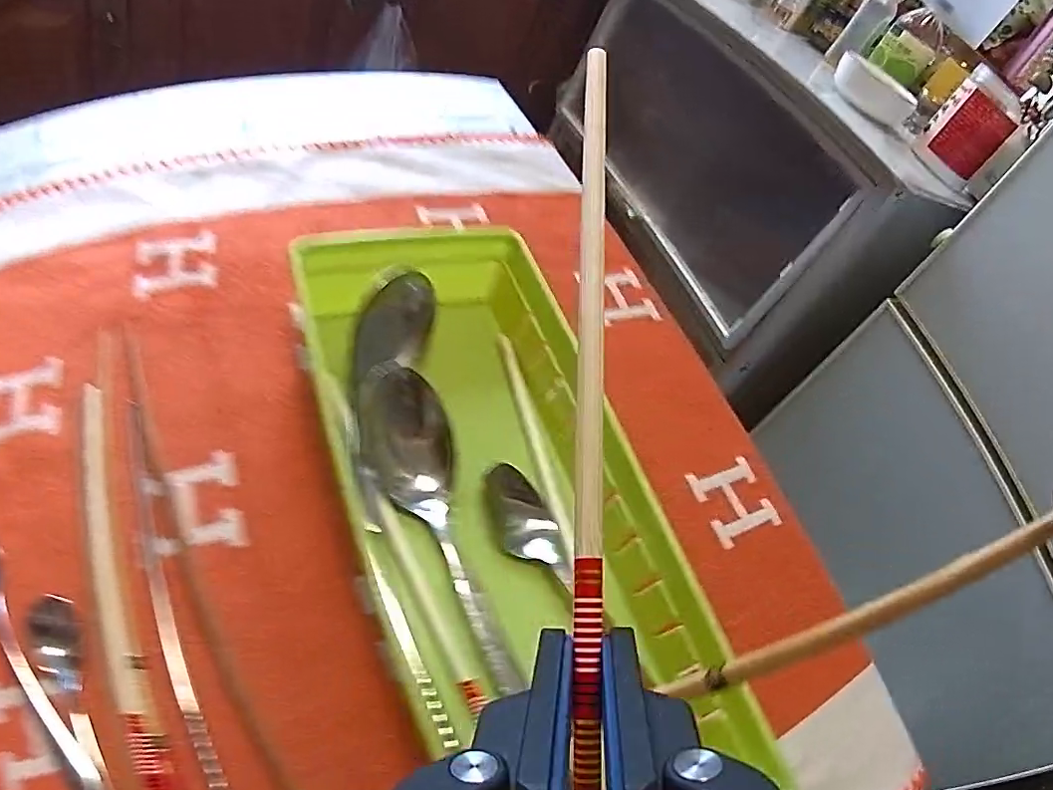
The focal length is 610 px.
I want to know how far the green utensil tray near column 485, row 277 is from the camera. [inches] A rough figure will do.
~12 inches
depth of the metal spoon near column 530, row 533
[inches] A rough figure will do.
~10 inches
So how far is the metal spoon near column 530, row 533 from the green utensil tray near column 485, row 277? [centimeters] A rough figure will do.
~15 centimeters
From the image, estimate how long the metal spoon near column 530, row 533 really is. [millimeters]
~60 millimeters
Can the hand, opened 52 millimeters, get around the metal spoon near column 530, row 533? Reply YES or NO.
YES
